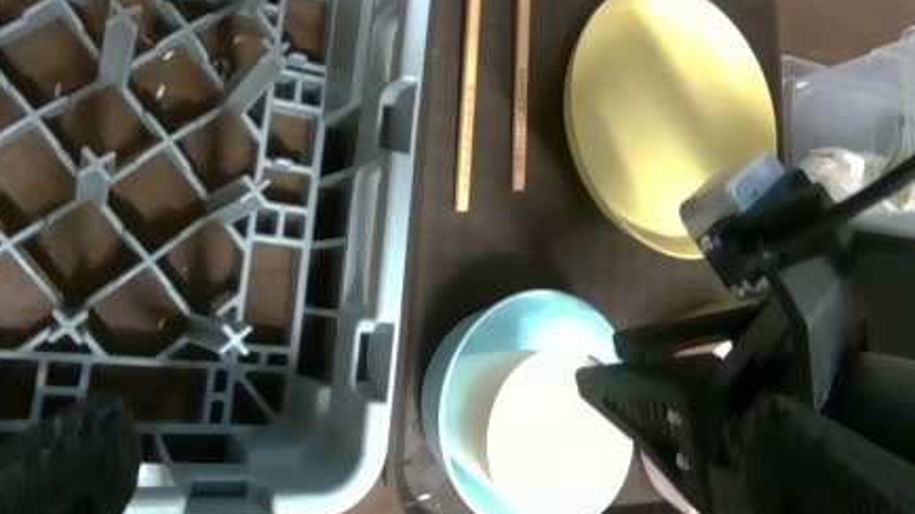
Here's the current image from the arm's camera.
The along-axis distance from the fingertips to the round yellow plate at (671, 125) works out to 0.38 metres.
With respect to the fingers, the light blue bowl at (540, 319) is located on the right.
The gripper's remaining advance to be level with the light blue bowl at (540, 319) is 0.21 metres.
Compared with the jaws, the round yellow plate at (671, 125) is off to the right.
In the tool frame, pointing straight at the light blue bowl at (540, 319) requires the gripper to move down.
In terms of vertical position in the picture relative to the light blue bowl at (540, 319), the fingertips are further down.
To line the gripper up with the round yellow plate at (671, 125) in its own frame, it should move 0.17 metres to the right and 0.09 metres down.
